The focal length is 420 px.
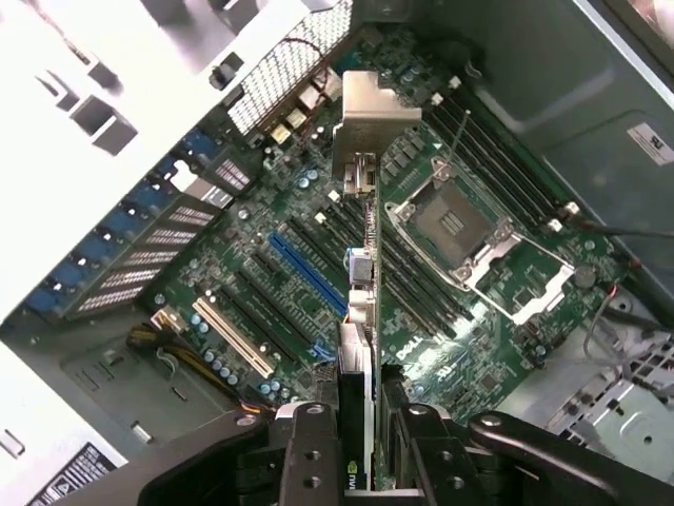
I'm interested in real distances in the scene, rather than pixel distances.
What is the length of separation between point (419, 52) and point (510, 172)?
0.419 feet

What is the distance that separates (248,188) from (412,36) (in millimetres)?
190

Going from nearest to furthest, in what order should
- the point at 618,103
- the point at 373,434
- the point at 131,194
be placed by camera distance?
the point at 373,434, the point at 131,194, the point at 618,103

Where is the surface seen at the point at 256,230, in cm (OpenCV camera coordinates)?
(-6.7, -2.3, 34.9)

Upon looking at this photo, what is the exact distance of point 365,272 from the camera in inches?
5.90

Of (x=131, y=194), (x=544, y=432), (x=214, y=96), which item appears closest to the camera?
(x=544, y=432)

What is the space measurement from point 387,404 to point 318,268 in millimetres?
230

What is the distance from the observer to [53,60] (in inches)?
13.98

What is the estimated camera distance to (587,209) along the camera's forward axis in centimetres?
35.2

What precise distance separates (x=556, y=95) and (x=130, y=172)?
0.273 meters

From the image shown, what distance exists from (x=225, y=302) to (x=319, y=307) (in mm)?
79

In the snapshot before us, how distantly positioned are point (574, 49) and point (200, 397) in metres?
0.337

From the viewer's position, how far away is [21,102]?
355 mm

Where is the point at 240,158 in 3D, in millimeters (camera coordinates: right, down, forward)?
(-63, -66, 275)

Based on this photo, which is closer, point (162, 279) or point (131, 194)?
point (131, 194)

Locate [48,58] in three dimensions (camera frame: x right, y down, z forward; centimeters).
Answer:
(-24.9, -17.3, 35.5)

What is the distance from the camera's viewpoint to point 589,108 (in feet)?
0.874

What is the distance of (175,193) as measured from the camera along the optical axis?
240 millimetres

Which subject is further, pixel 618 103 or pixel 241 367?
pixel 241 367

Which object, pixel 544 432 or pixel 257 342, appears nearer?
pixel 544 432

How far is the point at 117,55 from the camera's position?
1.171 feet

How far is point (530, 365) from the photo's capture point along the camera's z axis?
0.358 meters

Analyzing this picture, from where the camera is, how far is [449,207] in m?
0.351
